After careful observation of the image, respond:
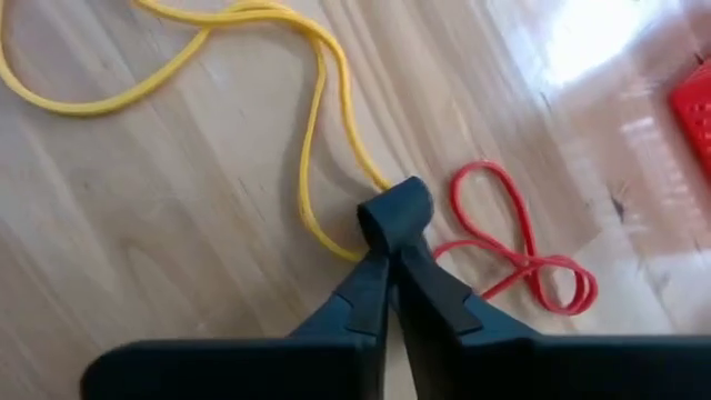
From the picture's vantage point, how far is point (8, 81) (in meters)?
0.09

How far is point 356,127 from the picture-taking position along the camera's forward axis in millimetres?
119

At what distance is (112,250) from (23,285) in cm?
2.1

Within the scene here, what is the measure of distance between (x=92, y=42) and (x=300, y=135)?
2.38 inches

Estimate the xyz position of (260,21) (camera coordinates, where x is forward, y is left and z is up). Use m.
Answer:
(0.110, 0.031, 0.054)

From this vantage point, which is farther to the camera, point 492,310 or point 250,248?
point 250,248

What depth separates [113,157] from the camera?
98 millimetres

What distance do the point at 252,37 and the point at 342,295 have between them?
8.4 cm

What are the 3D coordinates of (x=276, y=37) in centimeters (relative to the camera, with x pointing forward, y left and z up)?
(11.1, 2.7, 5.0)

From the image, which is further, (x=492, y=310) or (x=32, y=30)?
(x=32, y=30)

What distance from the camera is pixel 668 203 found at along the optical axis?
16.1 cm

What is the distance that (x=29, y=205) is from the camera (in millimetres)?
92

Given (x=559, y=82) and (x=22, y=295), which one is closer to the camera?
(x=22, y=295)

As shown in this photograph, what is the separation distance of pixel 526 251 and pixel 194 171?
0.390ft

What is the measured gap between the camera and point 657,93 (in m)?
0.16

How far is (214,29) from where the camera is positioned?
0.11 metres

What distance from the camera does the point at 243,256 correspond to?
0.11 metres
